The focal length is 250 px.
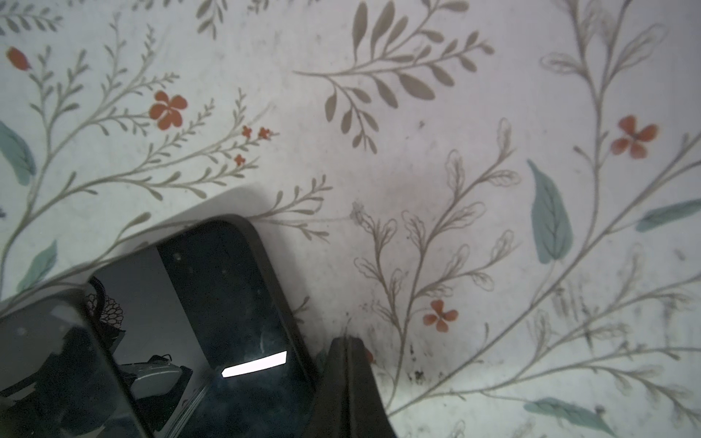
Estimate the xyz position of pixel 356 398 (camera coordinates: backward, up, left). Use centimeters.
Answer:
(-6.4, -4.6, -0.2)

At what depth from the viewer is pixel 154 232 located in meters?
0.099

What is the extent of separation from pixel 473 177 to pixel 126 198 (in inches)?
5.31

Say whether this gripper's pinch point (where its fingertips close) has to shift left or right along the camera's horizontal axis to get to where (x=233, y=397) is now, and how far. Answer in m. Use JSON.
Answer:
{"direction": "left", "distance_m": 0.042}

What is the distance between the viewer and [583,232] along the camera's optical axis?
87mm

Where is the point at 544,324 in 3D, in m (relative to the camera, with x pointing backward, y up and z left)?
(-0.092, -0.039, -0.073)

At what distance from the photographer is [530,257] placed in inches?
3.53

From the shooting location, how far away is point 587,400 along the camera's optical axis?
93mm

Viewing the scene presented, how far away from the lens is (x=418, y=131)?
88 mm

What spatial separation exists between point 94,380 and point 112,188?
70 millimetres

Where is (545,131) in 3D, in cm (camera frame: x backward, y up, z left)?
(-8.5, 2.6, -6.9)

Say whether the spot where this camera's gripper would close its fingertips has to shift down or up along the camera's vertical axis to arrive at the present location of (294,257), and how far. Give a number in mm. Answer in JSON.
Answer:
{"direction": "up", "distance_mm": 34}

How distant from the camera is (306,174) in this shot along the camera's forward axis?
9.2 centimetres

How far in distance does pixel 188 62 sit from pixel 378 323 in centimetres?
11.8

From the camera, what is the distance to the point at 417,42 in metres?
0.085

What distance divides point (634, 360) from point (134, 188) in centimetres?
20.1

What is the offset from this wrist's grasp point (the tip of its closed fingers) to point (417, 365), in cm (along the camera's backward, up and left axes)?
(-0.2, -0.6, -2.8)

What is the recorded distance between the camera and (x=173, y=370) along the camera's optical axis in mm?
93

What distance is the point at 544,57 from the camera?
0.272 feet

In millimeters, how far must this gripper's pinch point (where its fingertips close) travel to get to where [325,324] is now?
12

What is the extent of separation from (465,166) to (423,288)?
0.045m

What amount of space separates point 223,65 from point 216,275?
2.82 inches
